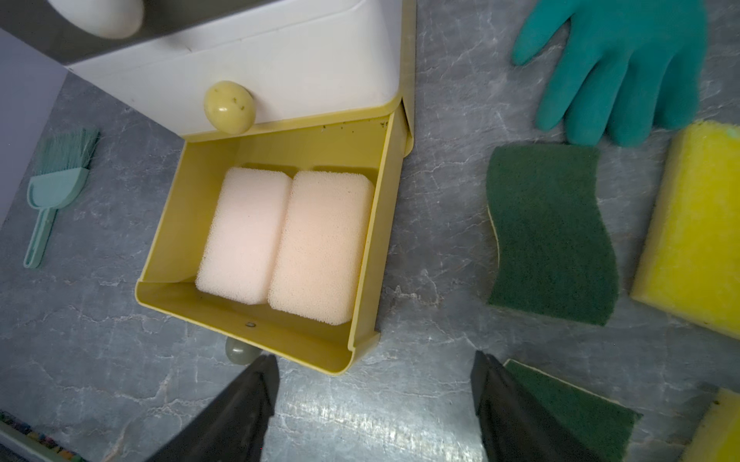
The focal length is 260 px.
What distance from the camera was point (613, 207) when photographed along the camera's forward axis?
18.6 cm

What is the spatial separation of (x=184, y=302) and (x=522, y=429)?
0.887ft

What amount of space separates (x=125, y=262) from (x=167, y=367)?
137mm

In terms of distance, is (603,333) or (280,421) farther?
(280,421)

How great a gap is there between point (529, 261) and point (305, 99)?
0.576 ft

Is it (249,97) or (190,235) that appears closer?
(249,97)

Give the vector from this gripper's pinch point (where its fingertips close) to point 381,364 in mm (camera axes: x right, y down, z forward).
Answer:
(8, 51, 109)

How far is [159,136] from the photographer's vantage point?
0.348 metres

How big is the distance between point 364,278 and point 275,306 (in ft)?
0.311

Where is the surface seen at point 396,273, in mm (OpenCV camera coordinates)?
(21, 37, 218)

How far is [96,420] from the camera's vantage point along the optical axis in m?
0.268

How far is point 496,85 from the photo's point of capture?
9.13 inches

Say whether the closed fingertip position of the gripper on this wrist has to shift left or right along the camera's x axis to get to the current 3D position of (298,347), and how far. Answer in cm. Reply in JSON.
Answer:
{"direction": "left", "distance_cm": 5.2}

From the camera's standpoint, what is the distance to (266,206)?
23.5 centimetres

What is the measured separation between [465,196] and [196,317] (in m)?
0.235

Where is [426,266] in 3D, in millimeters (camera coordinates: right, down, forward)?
(46, 31, 212)

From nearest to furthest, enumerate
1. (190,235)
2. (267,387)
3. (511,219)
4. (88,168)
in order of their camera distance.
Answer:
(267,387)
(511,219)
(190,235)
(88,168)

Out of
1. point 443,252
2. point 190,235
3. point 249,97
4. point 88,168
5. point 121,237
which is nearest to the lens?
point 249,97

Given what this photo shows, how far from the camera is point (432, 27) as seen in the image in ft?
0.872

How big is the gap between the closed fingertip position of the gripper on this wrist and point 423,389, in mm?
121

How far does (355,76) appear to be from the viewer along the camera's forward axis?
0.148 m

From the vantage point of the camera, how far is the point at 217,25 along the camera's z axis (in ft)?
0.401

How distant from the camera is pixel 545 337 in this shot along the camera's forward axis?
17.9cm

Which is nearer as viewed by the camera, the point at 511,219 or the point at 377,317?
the point at 511,219

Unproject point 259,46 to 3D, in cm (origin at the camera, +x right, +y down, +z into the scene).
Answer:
(-5.7, -8.5, 13.2)

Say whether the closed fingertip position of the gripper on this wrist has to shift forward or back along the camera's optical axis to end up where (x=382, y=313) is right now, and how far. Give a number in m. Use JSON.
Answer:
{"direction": "forward", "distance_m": 0.118}

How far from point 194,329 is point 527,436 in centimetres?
29.6
